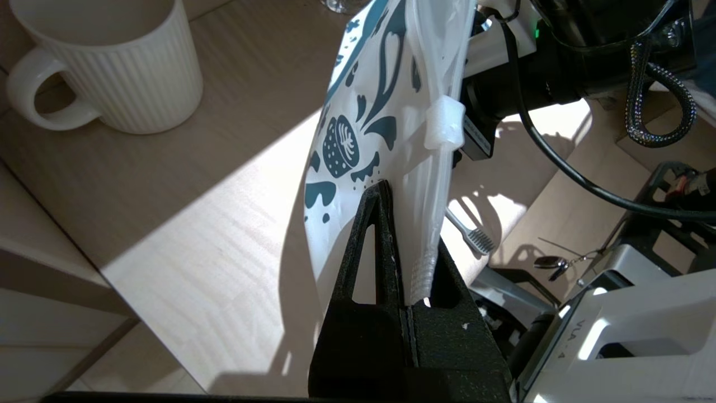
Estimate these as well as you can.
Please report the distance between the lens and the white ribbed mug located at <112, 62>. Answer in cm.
22.1 centimetres
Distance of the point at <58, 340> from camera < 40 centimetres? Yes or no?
no
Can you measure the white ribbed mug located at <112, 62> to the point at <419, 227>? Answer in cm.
23.1 centimetres
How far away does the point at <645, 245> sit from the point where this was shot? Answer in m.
0.523 metres
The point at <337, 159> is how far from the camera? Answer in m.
0.178 metres
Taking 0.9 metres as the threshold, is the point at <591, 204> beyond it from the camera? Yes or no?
yes
